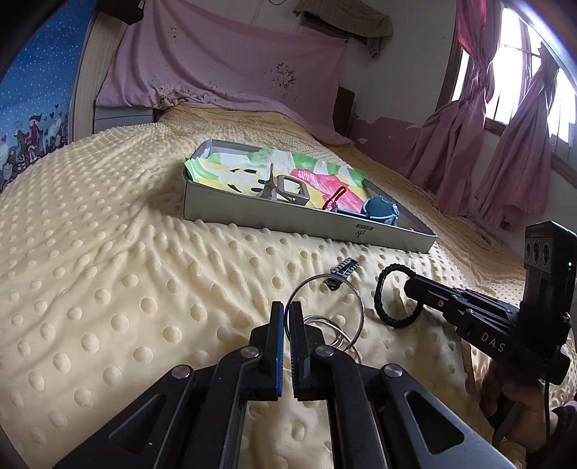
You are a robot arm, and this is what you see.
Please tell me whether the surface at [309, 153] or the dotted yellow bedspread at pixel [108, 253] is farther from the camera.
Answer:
surface at [309, 153]
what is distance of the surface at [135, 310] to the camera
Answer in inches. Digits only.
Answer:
4
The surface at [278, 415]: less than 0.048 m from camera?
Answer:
No
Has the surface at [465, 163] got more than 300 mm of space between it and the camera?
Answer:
Yes
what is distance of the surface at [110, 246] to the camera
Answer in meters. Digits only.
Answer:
0.12
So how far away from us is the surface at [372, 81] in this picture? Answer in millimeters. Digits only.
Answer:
1347
